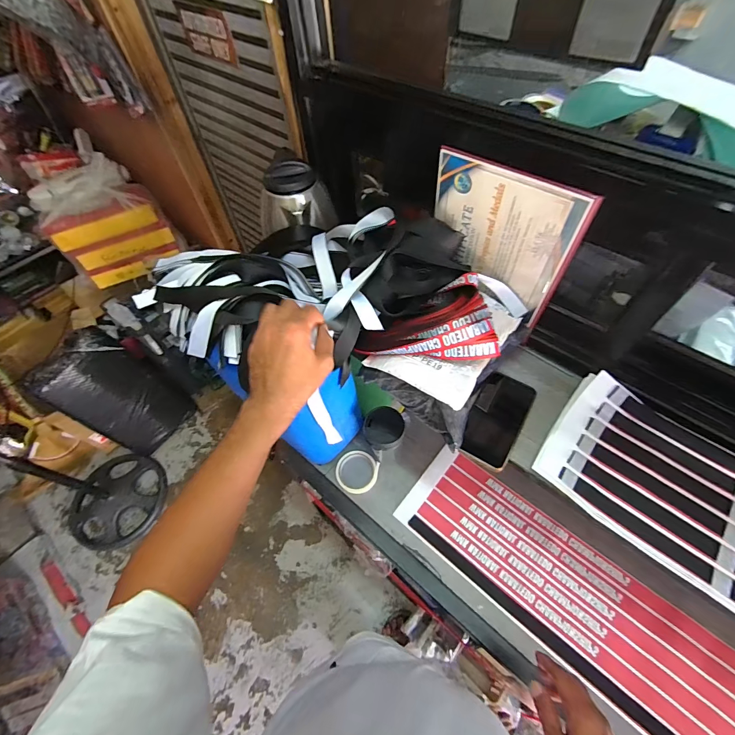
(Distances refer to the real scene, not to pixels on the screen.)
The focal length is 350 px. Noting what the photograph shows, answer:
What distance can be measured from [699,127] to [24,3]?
1.310 m

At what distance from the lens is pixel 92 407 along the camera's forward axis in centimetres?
142.2

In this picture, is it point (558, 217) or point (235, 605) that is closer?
point (558, 217)

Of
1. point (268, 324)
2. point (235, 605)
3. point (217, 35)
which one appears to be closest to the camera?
point (268, 324)

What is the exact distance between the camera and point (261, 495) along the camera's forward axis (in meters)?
1.580

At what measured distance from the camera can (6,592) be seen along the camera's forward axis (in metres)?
1.305

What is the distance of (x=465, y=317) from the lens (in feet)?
1.635

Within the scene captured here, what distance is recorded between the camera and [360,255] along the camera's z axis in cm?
53.8

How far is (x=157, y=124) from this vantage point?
1.075m

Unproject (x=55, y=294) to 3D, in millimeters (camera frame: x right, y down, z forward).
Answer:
(-1630, -380, 1844)

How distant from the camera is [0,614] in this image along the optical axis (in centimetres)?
122.8

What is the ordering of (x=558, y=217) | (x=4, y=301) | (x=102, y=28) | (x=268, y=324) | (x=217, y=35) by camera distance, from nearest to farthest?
1. (x=268, y=324)
2. (x=558, y=217)
3. (x=217, y=35)
4. (x=102, y=28)
5. (x=4, y=301)

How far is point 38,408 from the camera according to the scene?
1.609 m

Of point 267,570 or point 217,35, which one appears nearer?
point 217,35

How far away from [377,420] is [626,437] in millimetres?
419

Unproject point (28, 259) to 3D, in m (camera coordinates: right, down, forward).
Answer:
(-1.592, -0.506, 1.654)

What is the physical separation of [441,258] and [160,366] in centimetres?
149.7

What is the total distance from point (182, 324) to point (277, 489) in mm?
1205

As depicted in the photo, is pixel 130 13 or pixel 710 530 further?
pixel 130 13

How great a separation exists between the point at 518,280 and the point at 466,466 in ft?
1.453

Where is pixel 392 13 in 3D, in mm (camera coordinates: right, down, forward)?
(145, -2093, 2086)

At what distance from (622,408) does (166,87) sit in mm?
1353

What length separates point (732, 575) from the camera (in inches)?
17.06
